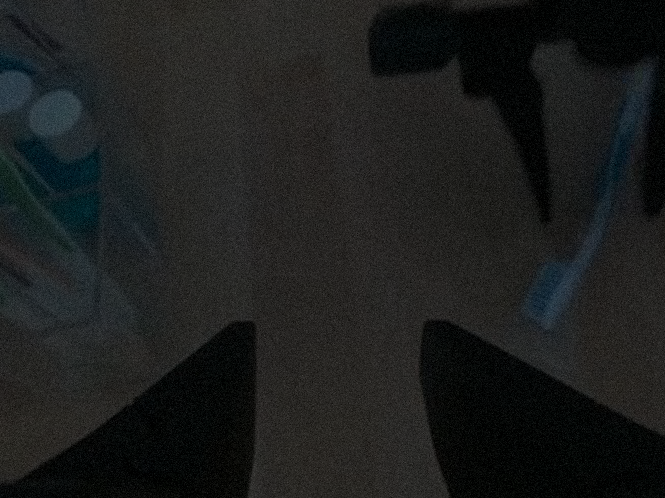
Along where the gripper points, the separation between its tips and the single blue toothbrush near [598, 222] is 18 centimeters.
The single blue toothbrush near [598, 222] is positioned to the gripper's right.
